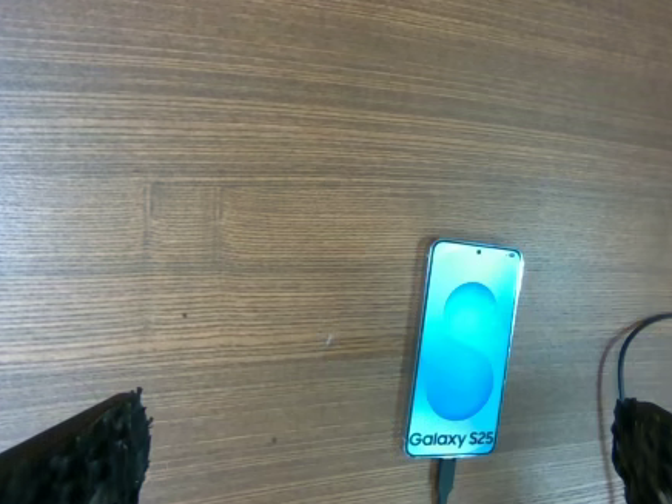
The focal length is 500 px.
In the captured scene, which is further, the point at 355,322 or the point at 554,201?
the point at 554,201

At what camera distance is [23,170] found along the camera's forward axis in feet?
0.89

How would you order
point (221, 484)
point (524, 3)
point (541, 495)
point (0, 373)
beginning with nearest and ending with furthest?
point (0, 373) < point (221, 484) < point (524, 3) < point (541, 495)

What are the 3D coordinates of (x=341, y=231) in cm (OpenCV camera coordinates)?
(0.4, -1.2, 31.3)

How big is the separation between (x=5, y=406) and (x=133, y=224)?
11.3cm

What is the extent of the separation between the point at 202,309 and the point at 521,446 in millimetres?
248

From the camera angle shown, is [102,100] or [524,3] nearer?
[102,100]

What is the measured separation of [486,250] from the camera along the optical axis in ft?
1.08

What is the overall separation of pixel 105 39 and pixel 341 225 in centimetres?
16.1

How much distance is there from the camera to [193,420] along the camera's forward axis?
299mm

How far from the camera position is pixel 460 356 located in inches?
12.97

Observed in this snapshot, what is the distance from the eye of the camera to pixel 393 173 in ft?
1.04

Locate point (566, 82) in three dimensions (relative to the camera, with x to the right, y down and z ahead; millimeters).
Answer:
(167, -123, 344)

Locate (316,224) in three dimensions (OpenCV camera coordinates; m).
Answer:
(-0.011, -0.017, 0.309)

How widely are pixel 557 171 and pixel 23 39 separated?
1.085 feet

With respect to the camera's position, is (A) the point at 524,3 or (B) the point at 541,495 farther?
(B) the point at 541,495

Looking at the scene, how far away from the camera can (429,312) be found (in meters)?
0.32

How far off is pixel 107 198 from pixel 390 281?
6.68 inches

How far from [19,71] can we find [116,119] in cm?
4.8

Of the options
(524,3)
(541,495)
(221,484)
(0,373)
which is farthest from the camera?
(541,495)

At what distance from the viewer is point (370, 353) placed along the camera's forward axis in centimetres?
32.3

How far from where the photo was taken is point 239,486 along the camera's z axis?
1.013ft

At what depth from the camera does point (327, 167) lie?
0.31 metres
